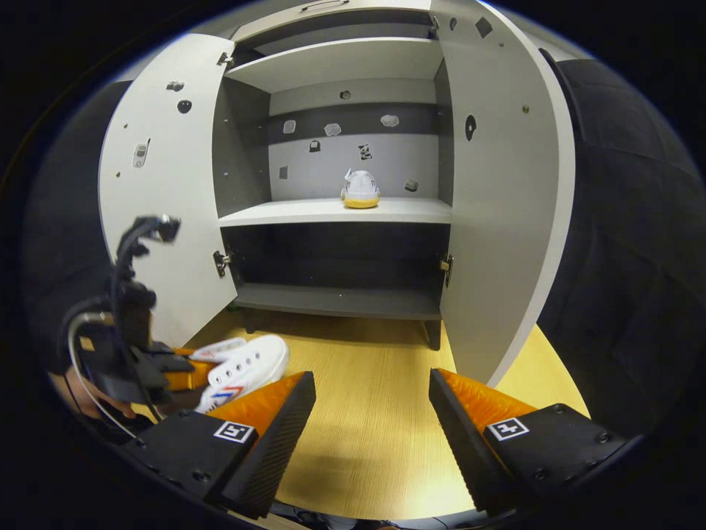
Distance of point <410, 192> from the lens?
Roughly 23.6 inches.
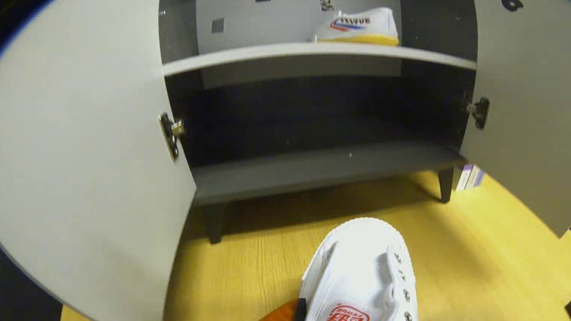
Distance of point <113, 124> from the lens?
Roughly 5.8 inches.
